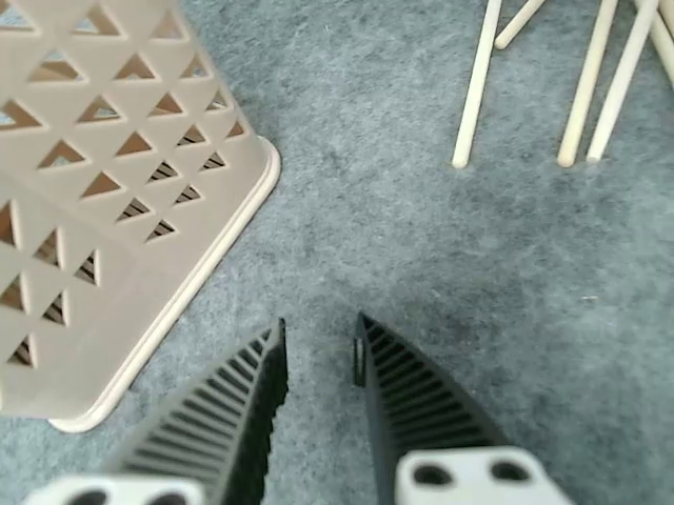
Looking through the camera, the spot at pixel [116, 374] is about 16.8 centimeters away.
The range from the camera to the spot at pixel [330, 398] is 15.4 centimeters.
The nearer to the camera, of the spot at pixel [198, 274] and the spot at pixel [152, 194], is the spot at pixel [152, 194].
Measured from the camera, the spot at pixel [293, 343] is 16.4 centimeters away.
